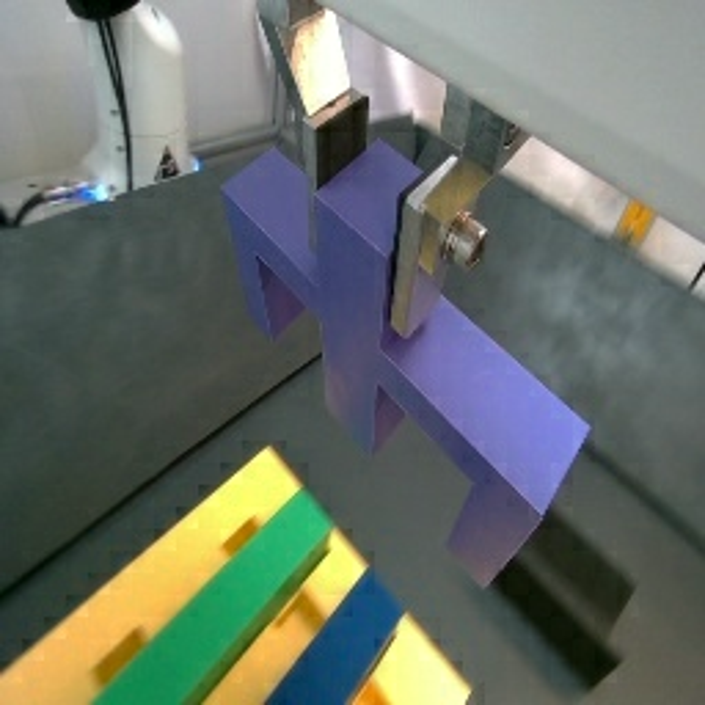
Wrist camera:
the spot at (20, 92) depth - 0.712 meters
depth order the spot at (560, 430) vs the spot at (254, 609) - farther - The spot at (254, 609)
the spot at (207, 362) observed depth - 0.470 meters
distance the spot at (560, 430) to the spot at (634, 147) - 0.089 meters
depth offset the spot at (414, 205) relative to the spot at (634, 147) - 0.047 meters
